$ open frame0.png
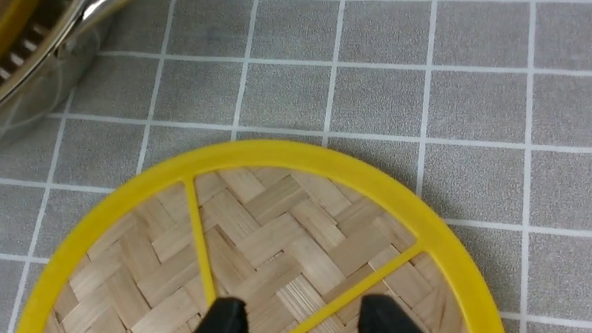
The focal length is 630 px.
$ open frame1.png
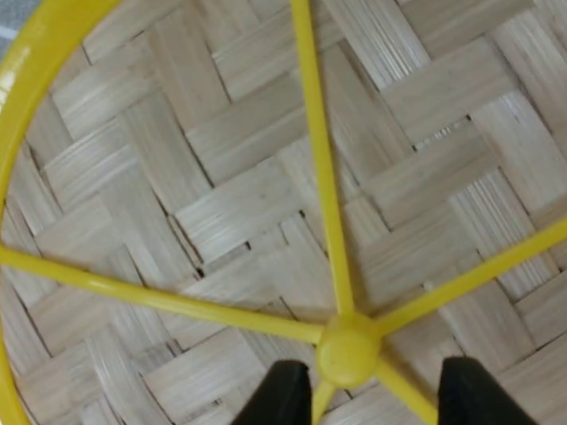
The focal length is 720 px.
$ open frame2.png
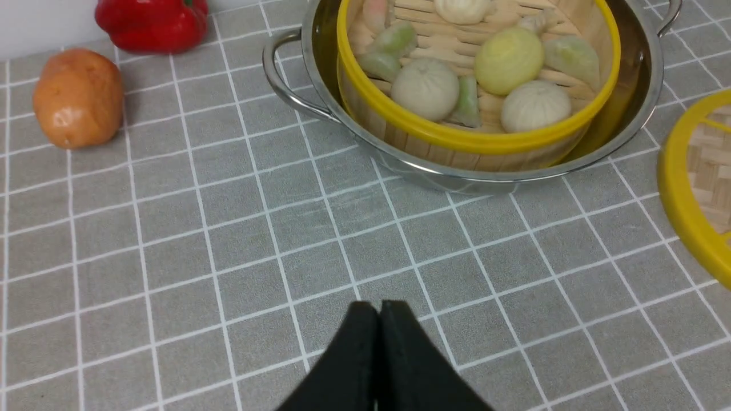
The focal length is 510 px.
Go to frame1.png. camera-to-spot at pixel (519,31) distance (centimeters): 16.7
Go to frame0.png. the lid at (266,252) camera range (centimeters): 28.1
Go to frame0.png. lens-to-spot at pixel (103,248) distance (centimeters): 30.1
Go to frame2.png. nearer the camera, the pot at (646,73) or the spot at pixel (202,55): pot at (646,73)
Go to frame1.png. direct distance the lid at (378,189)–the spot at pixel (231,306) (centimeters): 4.7
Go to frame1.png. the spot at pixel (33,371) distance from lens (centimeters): 20.7
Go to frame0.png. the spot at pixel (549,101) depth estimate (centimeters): 31.0
